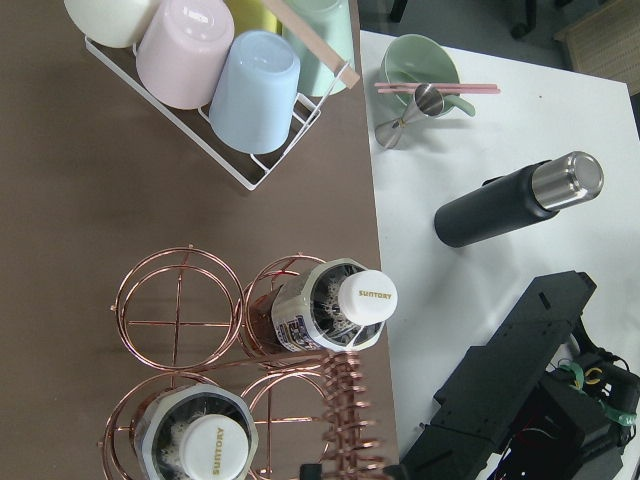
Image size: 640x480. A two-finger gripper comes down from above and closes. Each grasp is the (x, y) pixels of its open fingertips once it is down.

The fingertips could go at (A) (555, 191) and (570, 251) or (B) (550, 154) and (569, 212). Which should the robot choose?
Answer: B

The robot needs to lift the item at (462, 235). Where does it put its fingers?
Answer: [[549, 152], [576, 215]]

